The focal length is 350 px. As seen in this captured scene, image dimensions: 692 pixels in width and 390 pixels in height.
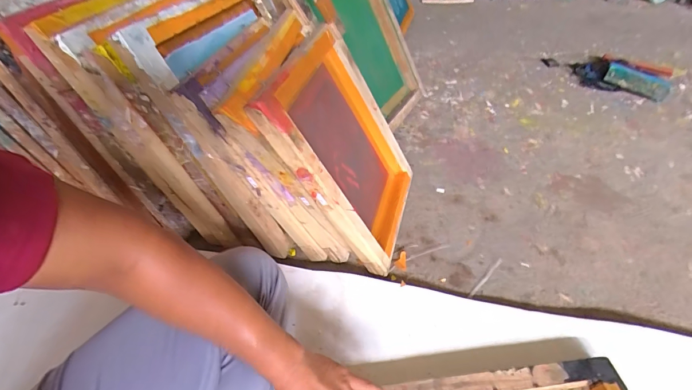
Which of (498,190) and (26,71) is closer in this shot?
(26,71)

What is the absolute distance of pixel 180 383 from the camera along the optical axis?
0.45m

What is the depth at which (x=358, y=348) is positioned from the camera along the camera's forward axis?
616 millimetres

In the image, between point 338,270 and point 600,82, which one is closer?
point 338,270

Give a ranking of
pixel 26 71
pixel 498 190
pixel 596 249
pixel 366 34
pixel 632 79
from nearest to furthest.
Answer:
pixel 26 71, pixel 596 249, pixel 498 190, pixel 366 34, pixel 632 79

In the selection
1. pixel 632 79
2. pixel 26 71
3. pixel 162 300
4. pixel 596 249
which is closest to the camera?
pixel 162 300

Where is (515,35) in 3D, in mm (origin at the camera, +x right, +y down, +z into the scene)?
(661, -621, 1380)

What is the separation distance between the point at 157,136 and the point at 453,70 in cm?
106.0

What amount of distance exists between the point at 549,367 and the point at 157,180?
736 mm

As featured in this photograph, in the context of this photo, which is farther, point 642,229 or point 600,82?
point 600,82

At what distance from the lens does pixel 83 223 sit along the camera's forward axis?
0.32 m

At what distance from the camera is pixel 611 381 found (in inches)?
20.65

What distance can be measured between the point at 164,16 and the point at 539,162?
893 mm

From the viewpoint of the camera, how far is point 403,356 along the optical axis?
60.5cm

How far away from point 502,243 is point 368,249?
0.30 m

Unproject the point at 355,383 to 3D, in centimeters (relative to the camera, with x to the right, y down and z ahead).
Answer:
(1.3, 25.7, 48.1)

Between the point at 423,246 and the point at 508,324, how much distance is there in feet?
0.72

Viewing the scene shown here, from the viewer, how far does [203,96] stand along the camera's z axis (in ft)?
1.72

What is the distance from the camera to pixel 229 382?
48.2cm

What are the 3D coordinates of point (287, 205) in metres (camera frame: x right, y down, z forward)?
(-0.108, 0.020, 0.651)

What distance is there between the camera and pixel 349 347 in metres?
0.62

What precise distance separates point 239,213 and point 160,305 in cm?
31.0

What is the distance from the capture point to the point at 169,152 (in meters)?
0.61
